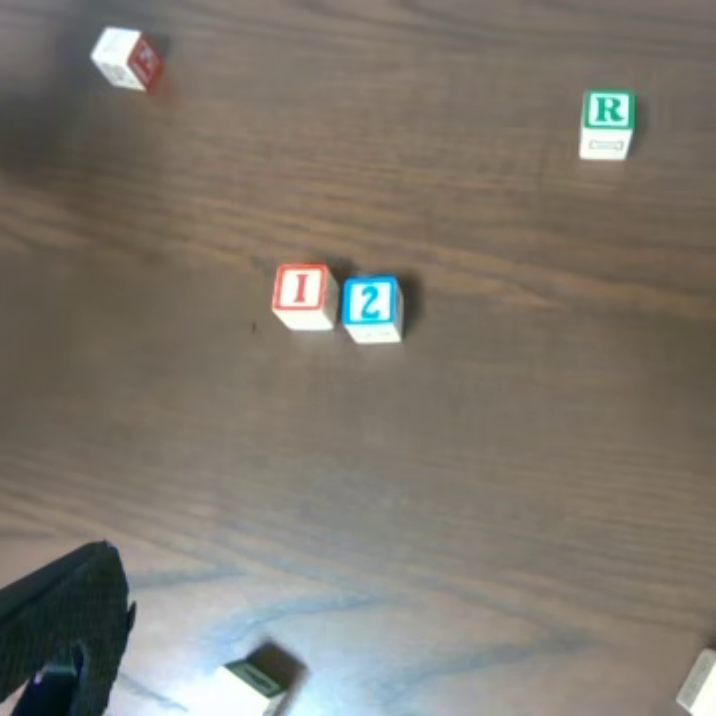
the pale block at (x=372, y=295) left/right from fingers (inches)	left 1.4
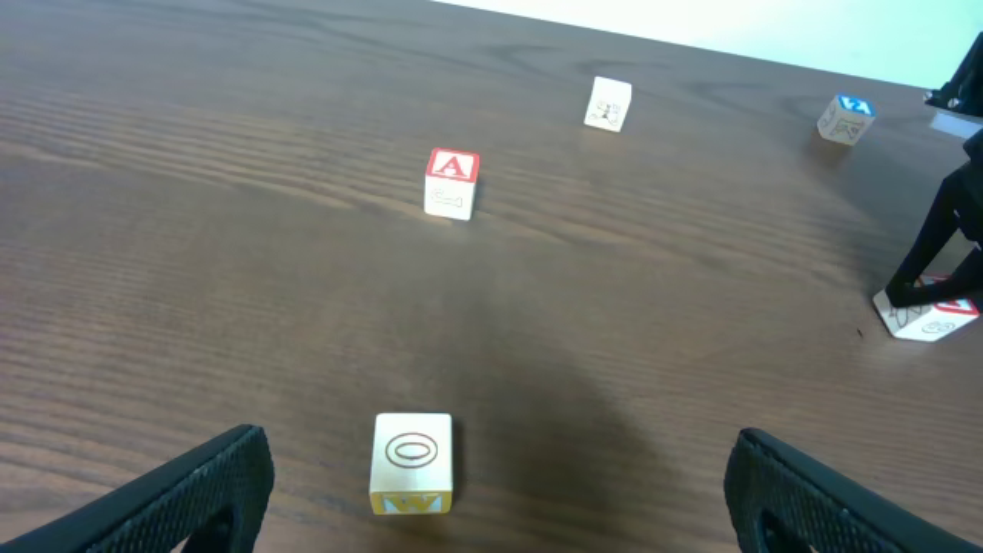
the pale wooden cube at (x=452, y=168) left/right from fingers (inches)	left 1.0
